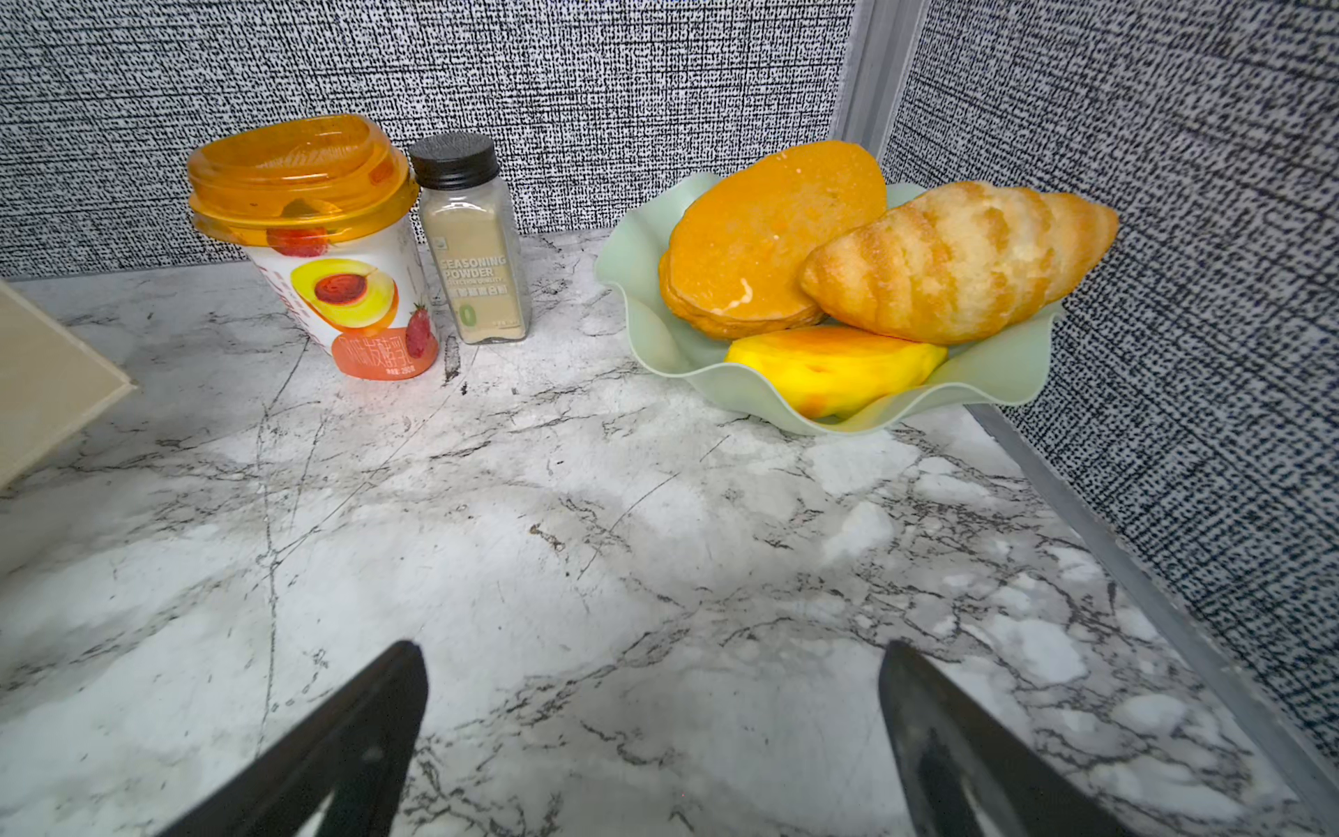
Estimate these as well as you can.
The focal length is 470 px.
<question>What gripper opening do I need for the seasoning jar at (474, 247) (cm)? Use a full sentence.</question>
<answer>The width across the seasoning jar at (474, 247) works out to 4.7 cm.</answer>
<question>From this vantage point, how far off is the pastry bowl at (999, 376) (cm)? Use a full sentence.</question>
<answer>The pastry bowl at (999, 376) sits 20.1 cm from the camera.</answer>
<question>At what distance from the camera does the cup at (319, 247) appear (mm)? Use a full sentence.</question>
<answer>In this image, the depth of the cup at (319, 247) is roughly 216 mm.</answer>
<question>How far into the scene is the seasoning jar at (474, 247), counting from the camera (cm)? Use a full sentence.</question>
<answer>The depth of the seasoning jar at (474, 247) is 26.4 cm.</answer>
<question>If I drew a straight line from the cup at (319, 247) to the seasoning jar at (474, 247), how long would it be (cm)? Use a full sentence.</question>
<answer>The distance from the cup at (319, 247) to the seasoning jar at (474, 247) is 7.3 cm.</answer>
